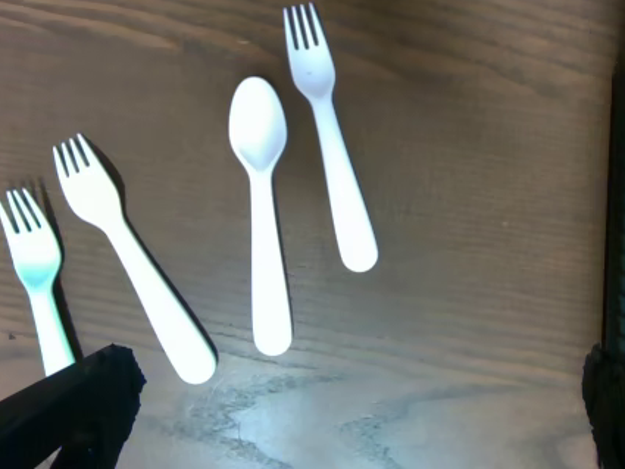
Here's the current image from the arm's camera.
Is the tool tip closer to the small fork at (30, 258) or the slim fork at (330, 146)?
A) the small fork
B) the slim fork

B)

Are my finger tips less than 50 centimeters off from the loose spoon?
A) Yes
B) No

A)

Looking at the gripper, is the broader fork at (124, 258) off to its left or its right?
A) right
B) left

B)

Forward distance along the gripper's pointing direction, fingertips to the broader fork at (124, 258)?
A) 16.2 centimeters
B) 34.9 centimeters

A)

